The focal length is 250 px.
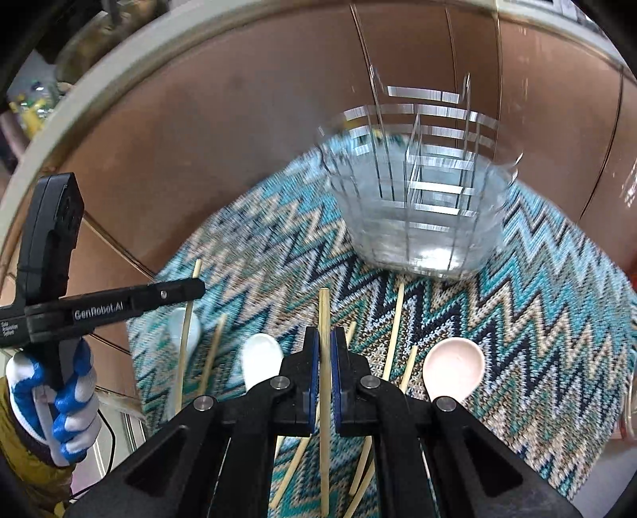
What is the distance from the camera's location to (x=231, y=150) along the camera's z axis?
0.338 m

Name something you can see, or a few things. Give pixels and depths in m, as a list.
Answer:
- pinkish spoon (454,369): 0.158 m

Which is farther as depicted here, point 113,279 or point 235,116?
point 113,279

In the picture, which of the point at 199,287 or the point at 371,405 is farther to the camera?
the point at 199,287

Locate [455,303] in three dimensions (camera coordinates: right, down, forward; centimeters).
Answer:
(12.0, 2.9, 20.2)

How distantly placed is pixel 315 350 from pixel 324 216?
0.756ft

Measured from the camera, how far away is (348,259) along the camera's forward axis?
0.260 metres

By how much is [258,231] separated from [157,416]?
0.285 meters

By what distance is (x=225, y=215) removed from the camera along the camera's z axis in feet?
1.201

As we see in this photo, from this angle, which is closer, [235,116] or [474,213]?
[474,213]

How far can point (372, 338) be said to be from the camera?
20.7cm

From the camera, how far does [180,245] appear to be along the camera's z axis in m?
0.395

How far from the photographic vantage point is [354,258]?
0.849ft

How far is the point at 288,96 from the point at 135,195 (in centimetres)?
29.1

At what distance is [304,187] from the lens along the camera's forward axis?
0.353 meters

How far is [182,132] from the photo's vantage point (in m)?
0.274

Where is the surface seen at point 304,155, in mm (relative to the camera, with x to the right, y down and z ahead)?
(-34, -205, 404)

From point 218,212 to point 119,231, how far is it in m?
0.188
